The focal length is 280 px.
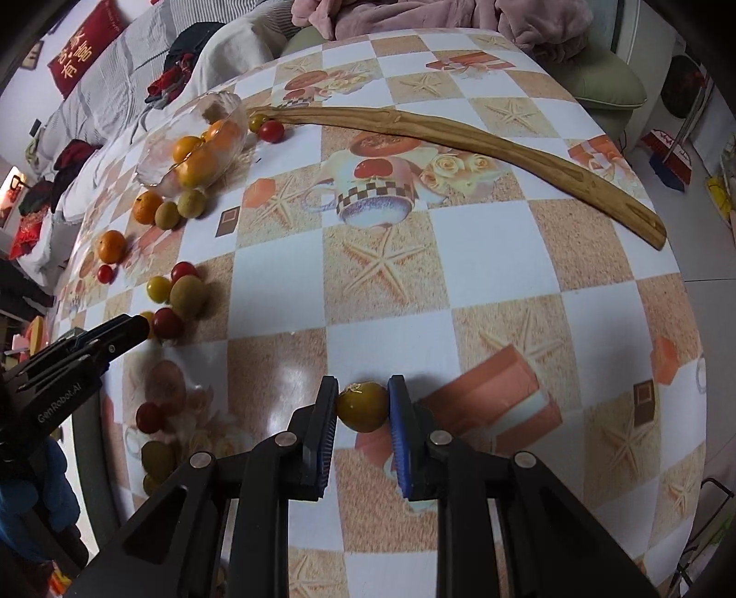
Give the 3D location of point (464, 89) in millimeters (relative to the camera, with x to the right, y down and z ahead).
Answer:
(97, -209, 189)

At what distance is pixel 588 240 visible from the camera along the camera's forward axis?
0.428 feet

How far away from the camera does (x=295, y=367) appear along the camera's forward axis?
149 mm

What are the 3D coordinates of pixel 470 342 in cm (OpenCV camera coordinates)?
(5.4, 1.4, 13.3)

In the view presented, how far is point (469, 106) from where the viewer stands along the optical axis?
18.1 centimetres

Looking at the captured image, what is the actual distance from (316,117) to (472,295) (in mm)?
200

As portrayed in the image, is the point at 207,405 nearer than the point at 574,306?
No

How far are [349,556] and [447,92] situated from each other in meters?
0.355

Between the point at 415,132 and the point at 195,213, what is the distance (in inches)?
7.30

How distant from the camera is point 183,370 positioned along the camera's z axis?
0.165m

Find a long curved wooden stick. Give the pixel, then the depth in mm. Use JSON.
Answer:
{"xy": [460, 140], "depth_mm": 160}

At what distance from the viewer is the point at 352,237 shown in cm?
16.4

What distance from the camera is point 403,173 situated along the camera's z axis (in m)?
0.171

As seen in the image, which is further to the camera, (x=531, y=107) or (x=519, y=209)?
(x=531, y=107)

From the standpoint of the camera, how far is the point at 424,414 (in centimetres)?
9.2

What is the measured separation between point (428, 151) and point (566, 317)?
14.2 cm

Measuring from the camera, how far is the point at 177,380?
16.4 cm

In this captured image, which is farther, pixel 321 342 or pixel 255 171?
pixel 255 171
